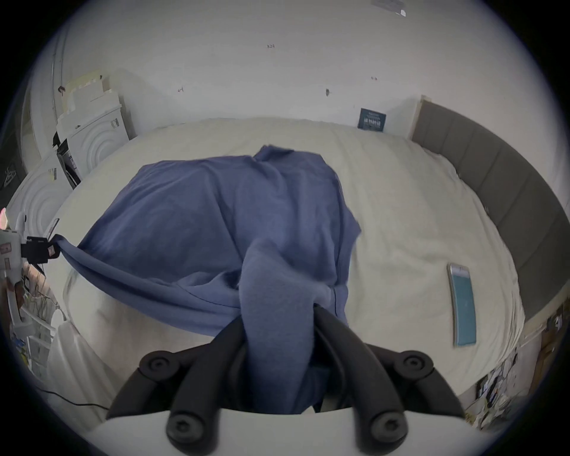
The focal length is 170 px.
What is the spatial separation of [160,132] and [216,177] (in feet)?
2.962

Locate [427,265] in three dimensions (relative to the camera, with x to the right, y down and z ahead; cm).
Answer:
(25.9, 6.8, 22.8)

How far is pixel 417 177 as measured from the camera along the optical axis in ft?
1.336

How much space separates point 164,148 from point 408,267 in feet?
2.900

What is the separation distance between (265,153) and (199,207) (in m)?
0.195

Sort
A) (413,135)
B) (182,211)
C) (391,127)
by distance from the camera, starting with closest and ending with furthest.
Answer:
(182,211)
(413,135)
(391,127)

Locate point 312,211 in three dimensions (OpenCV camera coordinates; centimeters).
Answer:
(4.8, -3.0, 29.7)

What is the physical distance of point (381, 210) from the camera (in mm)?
307

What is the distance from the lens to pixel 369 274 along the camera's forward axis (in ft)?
0.726

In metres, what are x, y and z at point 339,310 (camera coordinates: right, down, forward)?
(0.066, 0.100, 0.181)

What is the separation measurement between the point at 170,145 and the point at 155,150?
0.238ft

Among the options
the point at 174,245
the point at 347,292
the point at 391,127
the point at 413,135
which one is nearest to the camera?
the point at 347,292

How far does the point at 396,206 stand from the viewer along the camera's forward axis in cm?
31.9

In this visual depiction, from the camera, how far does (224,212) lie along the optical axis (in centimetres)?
28.6

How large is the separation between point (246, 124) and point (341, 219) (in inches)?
28.17

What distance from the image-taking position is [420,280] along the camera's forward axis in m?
0.212

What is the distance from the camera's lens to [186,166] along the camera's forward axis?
15.41 inches

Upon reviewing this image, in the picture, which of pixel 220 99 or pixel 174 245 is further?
pixel 220 99

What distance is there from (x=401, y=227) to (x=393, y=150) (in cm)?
46.1

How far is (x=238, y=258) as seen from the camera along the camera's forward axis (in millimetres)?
232

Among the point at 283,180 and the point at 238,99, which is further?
the point at 238,99

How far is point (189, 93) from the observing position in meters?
0.778
